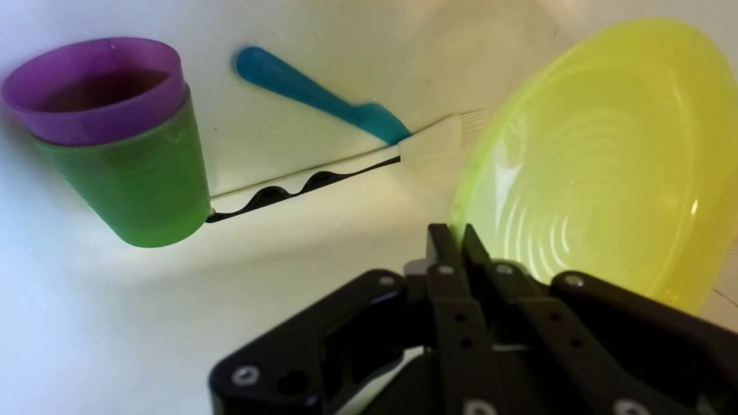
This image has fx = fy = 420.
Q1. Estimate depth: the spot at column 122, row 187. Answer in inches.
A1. Approx. 8.5 in.

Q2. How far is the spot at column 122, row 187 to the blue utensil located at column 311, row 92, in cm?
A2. Approx. 14.0 cm.

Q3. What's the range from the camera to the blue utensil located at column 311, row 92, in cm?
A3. Approx. 30.1 cm.

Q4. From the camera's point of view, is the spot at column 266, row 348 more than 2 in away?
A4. Yep.

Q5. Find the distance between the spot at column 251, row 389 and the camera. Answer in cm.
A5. Approx. 8.1 cm.

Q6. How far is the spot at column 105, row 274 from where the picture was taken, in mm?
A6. Approx. 295 mm.

